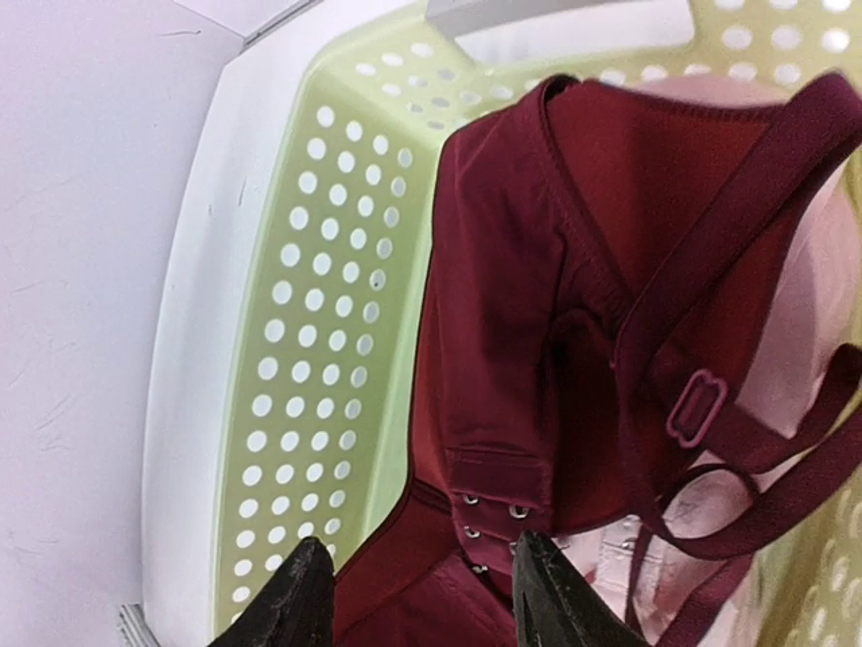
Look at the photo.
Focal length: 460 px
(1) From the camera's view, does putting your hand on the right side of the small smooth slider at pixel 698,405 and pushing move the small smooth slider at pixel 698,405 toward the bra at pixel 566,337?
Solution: yes
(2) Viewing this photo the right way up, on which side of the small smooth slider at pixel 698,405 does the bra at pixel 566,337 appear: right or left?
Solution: left
